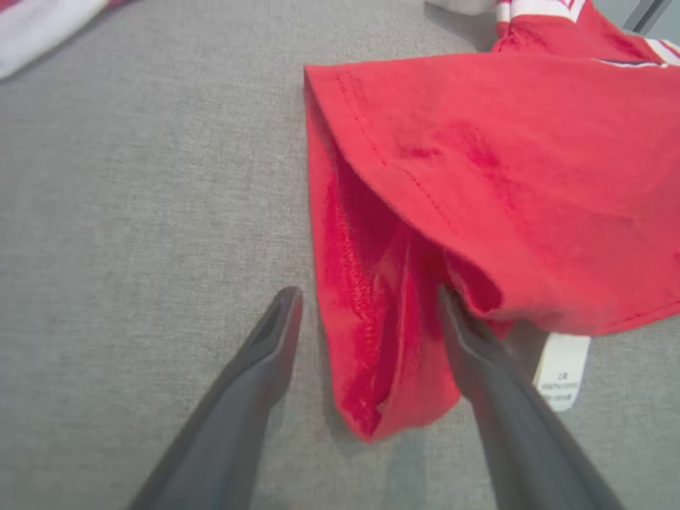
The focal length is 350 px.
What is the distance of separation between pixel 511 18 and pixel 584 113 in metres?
0.096

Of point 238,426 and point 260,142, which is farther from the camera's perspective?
point 260,142

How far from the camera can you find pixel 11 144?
0.484ft

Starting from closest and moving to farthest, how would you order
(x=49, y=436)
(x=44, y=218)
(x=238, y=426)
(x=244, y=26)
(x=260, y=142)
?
(x=238, y=426)
(x=49, y=436)
(x=44, y=218)
(x=260, y=142)
(x=244, y=26)

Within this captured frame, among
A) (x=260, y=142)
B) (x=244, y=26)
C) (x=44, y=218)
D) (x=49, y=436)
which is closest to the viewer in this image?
(x=49, y=436)

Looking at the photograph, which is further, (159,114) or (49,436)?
(159,114)

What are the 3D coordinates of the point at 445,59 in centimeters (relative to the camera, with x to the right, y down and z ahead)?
(5.0, -9.4, 16.4)

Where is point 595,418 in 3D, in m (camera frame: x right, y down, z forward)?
(0.105, 0.067, 0.127)

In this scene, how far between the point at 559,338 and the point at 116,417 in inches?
6.03

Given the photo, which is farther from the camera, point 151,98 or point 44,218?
point 151,98

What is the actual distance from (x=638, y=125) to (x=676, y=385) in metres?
0.122

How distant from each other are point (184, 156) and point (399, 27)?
0.173 metres

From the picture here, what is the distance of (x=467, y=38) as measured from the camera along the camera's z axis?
24.0 centimetres

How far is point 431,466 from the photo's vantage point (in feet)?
0.377

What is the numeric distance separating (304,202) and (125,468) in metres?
0.109

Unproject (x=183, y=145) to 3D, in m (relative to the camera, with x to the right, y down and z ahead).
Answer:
(-0.066, -0.046, 0.156)

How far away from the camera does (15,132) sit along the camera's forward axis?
15.0 cm

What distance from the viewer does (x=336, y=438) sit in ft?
0.376

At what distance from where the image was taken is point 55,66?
171 millimetres

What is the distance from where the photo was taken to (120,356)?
0.117m

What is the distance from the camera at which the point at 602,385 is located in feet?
0.433

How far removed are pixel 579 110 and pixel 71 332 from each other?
8.59 inches

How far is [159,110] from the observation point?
164mm
